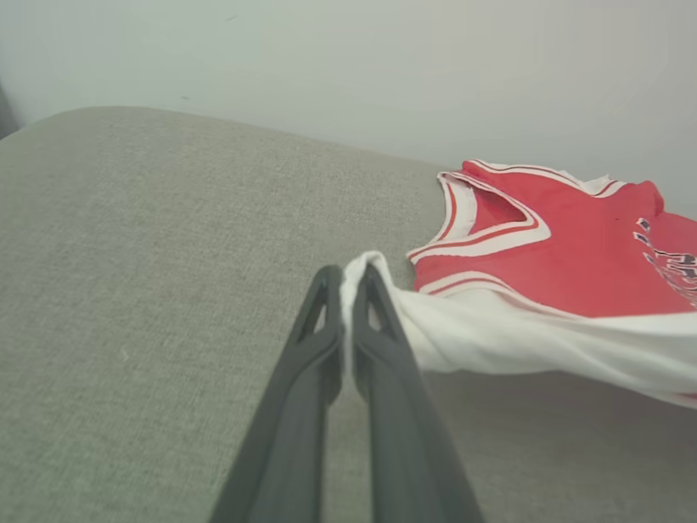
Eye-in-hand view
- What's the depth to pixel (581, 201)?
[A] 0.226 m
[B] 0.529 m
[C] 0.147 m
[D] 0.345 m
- [D]
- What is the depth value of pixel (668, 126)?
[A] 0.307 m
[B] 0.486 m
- [B]
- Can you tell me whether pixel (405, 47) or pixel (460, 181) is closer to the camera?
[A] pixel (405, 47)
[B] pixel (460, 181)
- [B]
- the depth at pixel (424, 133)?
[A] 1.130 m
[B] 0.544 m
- [B]
